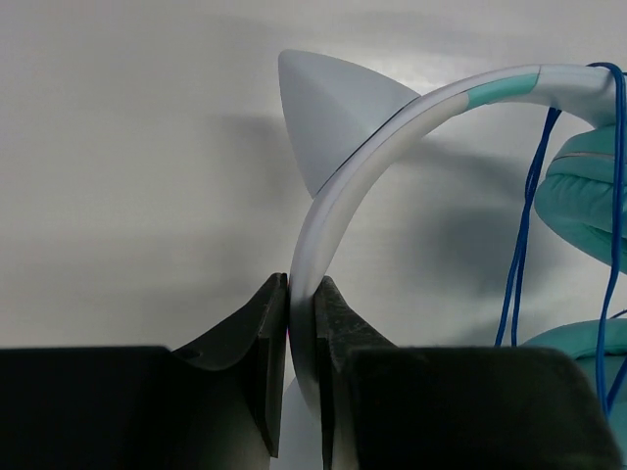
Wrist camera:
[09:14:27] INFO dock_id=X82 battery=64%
Q1. Judge whether the teal over-ear headphones at pixel (509, 89) lies more than 16 cm away from the camera. Answer in JSON.
A1. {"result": false}

Q2. Is pixel (141, 159) nearer the camera than pixel (341, 61) is? Answer in JSON.
A2. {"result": false}

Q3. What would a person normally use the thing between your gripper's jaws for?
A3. It is normally used for listening to audio such as music.

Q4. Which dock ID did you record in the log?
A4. The dock ID in the log is X82.

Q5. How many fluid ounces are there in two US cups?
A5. There are 16 US fluid ounces in two US cups.

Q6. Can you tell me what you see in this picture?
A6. A black gripper is around the white headband of a pair of headphones with teal cushions and pointed ear shapes, with dark blue cord-like strands beside it, over a pale surface.

Q7. Check which of the white tabletop at pixel (117, 147) and the white pointed ear-shaped fin at pixel (329, 108) is farther from the camera. Answer in JSON.
A7. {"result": "white tabletop"}

Q8. How far into the scene is pixel (38, 72), counting from the camera (cm)? Answer in JSON.
A8. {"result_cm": 17.1}

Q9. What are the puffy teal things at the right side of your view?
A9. Headphone ear cushions

